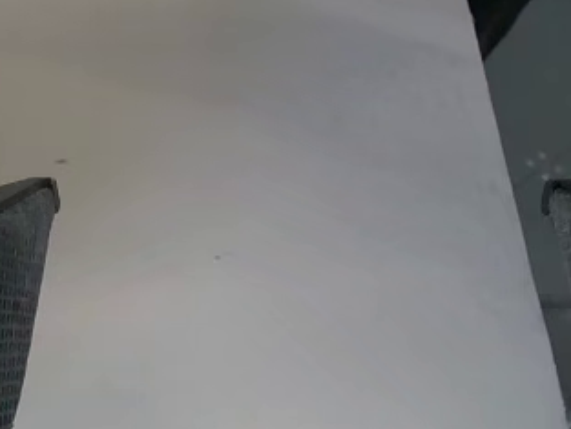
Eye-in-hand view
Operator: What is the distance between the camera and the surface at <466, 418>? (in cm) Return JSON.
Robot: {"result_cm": 27.2}
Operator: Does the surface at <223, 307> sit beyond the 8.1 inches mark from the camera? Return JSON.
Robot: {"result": true}
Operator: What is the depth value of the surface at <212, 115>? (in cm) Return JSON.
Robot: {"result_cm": 32.9}
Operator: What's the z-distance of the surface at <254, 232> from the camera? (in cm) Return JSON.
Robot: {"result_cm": 29.7}
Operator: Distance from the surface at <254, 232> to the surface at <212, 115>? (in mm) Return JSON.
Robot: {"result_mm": 66}
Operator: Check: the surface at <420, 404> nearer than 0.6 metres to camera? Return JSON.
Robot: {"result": true}
